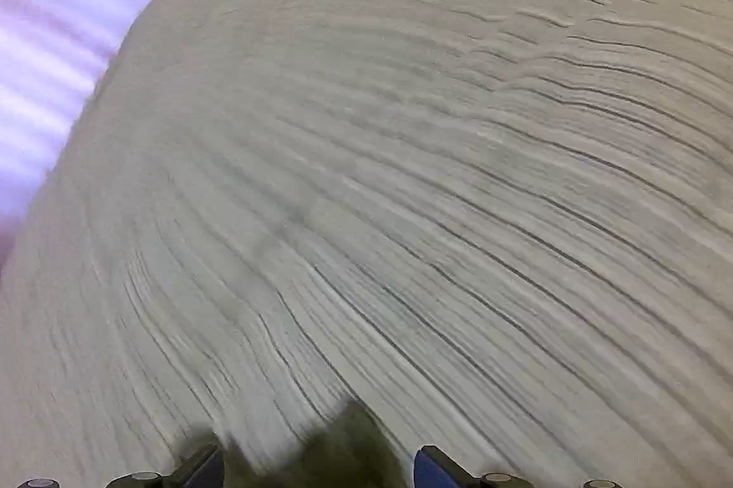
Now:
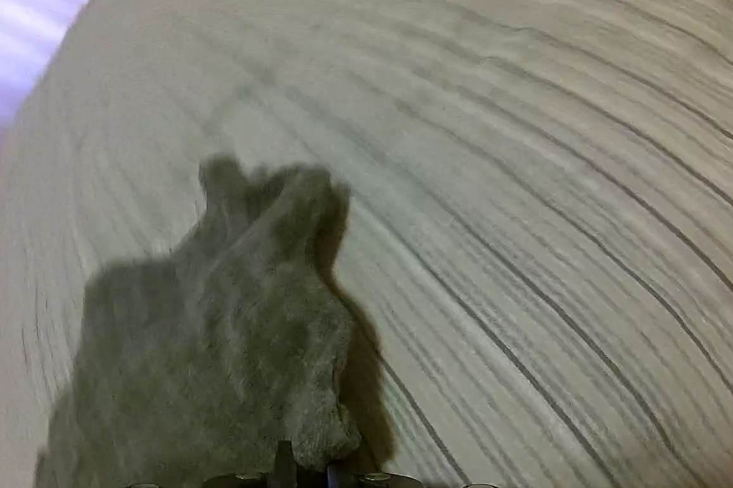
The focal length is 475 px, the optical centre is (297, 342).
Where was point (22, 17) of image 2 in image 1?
[26, 110]
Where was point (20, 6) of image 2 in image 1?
[23, 99]
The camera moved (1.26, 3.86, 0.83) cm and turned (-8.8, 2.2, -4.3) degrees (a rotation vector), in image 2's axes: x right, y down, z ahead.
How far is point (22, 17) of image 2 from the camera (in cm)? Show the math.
Same point in image 1: (26, 110)
Lens distortion: too large to triangulate
Estimated depth ≈ 101.9 cm
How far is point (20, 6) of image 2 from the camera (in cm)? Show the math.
Same point in image 1: (23, 99)
Lens distortion: too large to triangulate
Estimated depth ≈ 98.2 cm
